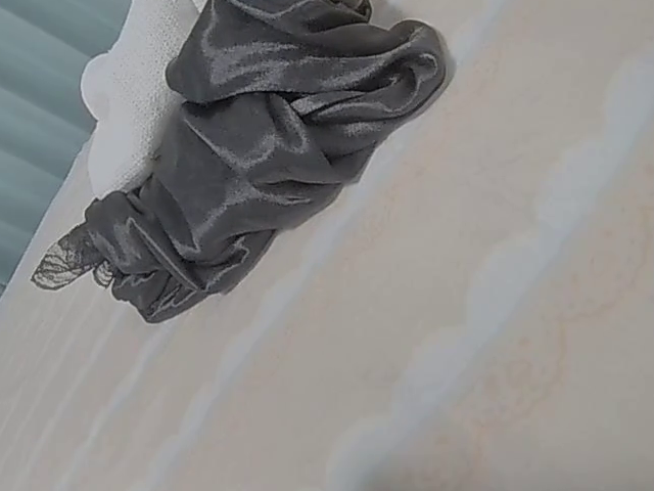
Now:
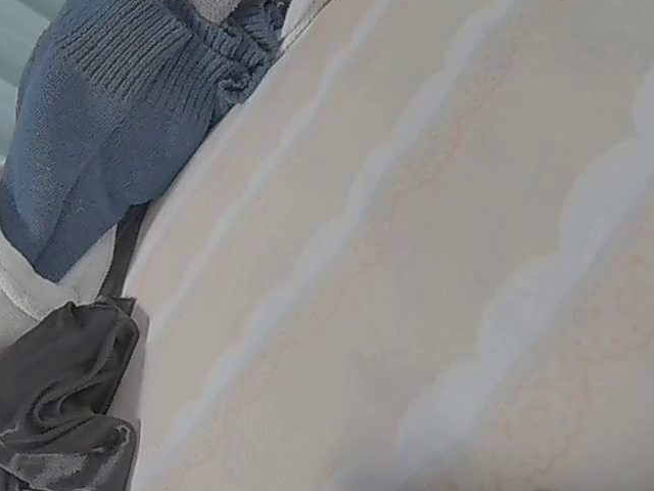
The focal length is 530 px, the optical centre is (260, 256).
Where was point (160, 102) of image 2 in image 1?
out of view
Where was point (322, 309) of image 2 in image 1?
out of view
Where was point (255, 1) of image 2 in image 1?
out of view
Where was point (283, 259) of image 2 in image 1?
out of view
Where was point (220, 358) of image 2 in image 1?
out of view
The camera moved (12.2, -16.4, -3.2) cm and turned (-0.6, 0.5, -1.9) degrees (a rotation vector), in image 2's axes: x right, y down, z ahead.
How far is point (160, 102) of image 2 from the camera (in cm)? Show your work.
Same point in image 1: out of view, so can't triangulate
Estimated depth ≈ 31.8 cm
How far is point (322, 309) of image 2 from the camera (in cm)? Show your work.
Same point in image 1: out of view, so can't triangulate
Estimated depth ≈ 16.0 cm
